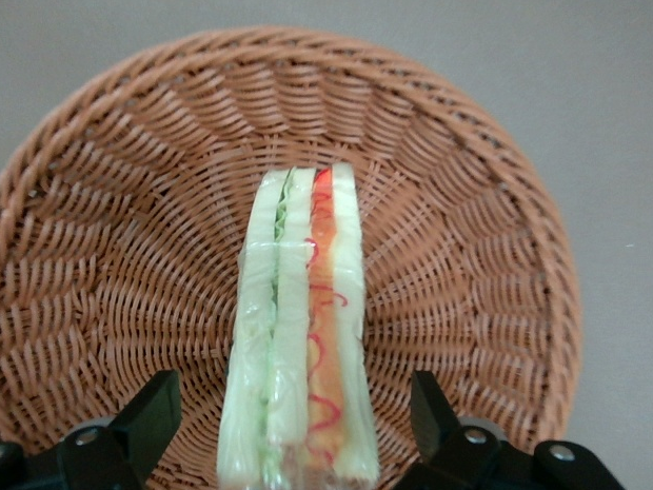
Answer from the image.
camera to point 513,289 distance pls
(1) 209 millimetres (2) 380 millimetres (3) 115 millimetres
1
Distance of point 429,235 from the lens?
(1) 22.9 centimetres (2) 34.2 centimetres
1
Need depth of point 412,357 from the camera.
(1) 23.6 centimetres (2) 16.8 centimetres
1
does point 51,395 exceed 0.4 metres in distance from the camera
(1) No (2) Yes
1
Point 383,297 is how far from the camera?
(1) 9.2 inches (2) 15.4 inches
1
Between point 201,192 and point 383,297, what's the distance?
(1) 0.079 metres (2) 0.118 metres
2
